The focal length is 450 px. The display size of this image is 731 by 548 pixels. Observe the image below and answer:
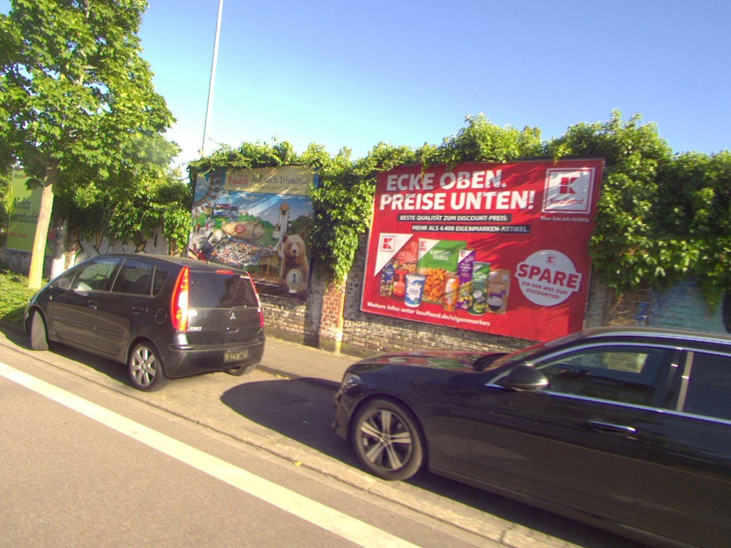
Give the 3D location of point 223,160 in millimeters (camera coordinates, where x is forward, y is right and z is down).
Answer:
(9443, -2998, -2291)

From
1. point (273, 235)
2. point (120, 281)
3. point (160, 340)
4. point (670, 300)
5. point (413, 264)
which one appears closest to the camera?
point (160, 340)

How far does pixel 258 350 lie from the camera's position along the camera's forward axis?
588cm

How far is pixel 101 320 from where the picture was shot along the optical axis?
5.44 meters

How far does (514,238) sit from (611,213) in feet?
4.31

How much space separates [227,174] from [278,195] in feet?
5.39

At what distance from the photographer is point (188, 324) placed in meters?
5.05

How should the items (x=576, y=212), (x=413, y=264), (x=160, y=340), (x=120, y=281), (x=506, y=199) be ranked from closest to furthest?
(x=160, y=340), (x=120, y=281), (x=576, y=212), (x=506, y=199), (x=413, y=264)

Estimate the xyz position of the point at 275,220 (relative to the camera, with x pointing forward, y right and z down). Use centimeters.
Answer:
(920, -185, -105)

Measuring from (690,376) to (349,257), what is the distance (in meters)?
5.86

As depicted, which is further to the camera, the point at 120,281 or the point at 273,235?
the point at 273,235

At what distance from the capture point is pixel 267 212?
9310mm

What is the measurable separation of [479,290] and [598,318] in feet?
5.45

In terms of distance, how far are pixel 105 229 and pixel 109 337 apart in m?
7.84

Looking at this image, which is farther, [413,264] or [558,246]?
[413,264]

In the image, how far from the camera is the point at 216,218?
1003 cm

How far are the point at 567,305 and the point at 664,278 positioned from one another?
1.19m

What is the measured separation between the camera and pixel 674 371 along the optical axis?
286 centimetres

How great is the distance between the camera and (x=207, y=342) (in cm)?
511

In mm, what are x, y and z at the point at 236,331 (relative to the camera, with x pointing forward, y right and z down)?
(5533, -1608, 686)

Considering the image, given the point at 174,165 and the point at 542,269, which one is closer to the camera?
the point at 542,269

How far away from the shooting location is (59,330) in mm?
5984

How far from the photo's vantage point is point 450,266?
7351 millimetres
